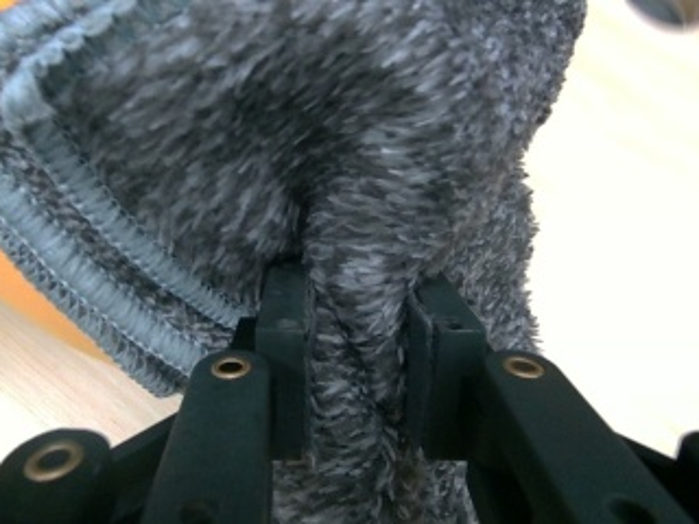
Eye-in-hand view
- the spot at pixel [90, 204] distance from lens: 0.068 m.
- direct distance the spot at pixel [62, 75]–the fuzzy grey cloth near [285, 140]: 0.034 m.
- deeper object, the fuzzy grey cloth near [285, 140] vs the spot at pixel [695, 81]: The spot at pixel [695, 81].
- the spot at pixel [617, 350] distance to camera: 0.194 m.
